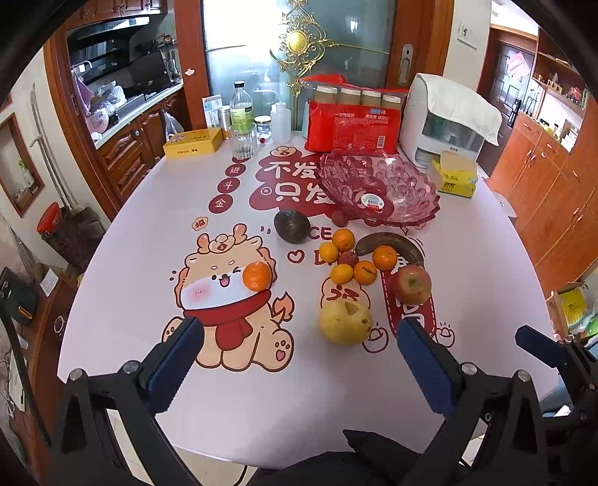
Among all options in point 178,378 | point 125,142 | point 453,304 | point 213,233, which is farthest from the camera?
point 125,142

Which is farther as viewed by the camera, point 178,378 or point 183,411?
point 183,411

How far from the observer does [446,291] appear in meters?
0.36

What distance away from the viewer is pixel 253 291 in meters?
0.36

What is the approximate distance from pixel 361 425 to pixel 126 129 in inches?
71.44

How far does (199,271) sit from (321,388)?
27.6 cm

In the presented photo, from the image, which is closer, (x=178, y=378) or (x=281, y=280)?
(x=178, y=378)

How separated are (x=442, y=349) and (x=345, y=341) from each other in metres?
0.21

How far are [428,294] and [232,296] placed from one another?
309 mm

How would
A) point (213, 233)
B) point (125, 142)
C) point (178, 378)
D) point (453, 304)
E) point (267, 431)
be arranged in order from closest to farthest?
point (178, 378) < point (267, 431) < point (453, 304) < point (213, 233) < point (125, 142)

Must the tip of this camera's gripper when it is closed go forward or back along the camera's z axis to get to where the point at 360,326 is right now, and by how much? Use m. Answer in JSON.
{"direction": "forward", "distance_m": 0.140}

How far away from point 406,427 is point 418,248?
0.33 meters

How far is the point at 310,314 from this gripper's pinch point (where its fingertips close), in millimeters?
215

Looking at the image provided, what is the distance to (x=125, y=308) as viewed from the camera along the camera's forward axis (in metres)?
0.32

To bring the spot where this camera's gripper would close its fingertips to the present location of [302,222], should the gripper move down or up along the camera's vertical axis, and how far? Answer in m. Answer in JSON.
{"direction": "up", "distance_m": 0.087}

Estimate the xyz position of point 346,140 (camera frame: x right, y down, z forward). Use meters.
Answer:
(0.138, -0.319, 0.580)

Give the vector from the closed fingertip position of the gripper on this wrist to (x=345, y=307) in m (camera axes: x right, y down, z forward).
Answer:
(0.062, 0.036, 0.160)

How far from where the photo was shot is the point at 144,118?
3.908 feet

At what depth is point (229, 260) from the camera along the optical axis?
1.290 ft

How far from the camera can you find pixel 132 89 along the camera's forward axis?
3.834ft

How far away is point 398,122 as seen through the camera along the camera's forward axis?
1.820ft

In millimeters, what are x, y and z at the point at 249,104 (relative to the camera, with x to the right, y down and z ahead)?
(-147, -460, 590)

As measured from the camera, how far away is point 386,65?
518 mm

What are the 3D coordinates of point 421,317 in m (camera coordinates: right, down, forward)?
(0.204, 0.106, 0.332)

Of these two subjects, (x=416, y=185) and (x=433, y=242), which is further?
(x=416, y=185)

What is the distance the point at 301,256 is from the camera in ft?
1.32
